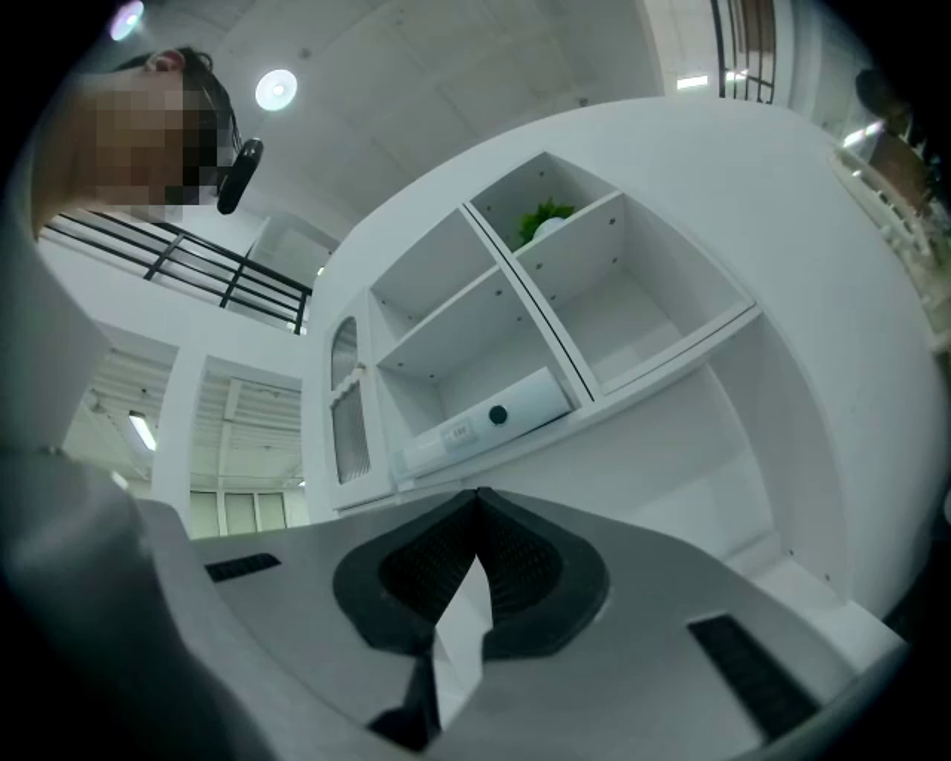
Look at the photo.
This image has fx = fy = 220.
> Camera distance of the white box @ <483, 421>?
31 centimetres
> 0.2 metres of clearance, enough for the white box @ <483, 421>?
yes
